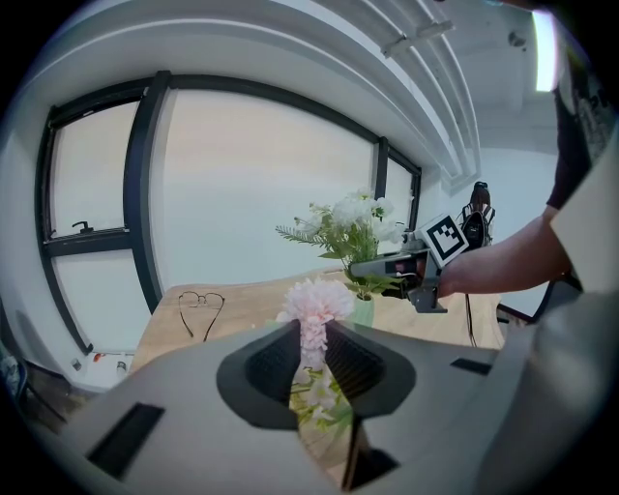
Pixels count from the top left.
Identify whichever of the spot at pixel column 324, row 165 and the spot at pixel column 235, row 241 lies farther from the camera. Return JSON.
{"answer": "spot at pixel column 324, row 165"}
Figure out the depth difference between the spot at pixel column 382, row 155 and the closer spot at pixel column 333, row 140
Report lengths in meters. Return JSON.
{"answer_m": 0.179}
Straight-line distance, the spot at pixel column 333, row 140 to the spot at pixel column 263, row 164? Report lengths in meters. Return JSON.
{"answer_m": 0.569}
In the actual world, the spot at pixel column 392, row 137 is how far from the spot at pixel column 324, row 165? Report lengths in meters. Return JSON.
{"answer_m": 0.758}
